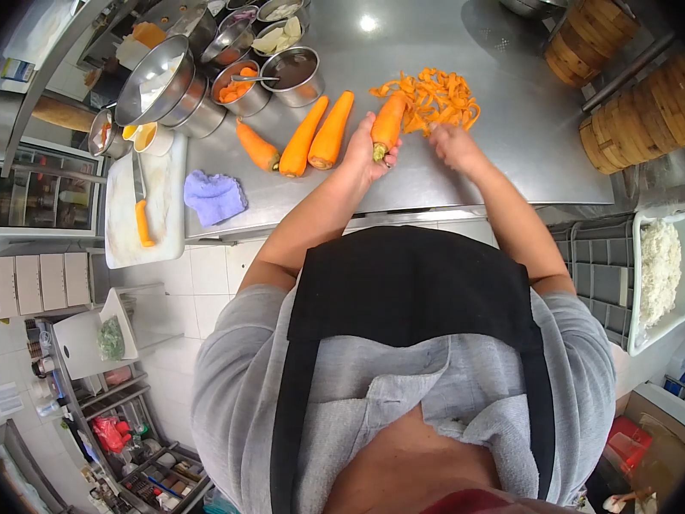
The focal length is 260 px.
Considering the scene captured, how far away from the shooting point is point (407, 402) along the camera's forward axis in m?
0.135

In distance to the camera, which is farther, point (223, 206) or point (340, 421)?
point (223, 206)

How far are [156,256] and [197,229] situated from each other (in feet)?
0.470

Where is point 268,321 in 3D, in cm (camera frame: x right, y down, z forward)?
(-6.5, 5.7, 21.9)

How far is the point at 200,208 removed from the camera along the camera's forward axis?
496 millimetres

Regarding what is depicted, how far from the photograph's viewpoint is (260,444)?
0.424ft

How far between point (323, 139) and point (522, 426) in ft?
1.566

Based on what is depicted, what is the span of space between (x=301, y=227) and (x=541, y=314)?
0.308m

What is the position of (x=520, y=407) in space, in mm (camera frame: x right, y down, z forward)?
(111, 94, 116)

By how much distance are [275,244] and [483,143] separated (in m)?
0.432

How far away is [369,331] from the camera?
7.05 inches

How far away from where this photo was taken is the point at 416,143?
46.8 centimetres

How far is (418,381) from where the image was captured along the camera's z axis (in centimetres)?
13.6

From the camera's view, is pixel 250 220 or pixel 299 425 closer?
pixel 299 425

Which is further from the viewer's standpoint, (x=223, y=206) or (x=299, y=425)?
(x=223, y=206)

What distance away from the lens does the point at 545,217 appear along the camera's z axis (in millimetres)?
760

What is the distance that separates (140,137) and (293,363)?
0.723 meters

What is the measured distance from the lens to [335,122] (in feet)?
1.447

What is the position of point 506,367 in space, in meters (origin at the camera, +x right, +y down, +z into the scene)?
(0.117, 0.078, 0.148)

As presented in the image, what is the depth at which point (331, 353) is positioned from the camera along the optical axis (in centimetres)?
17.3

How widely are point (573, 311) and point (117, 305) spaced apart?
1805mm
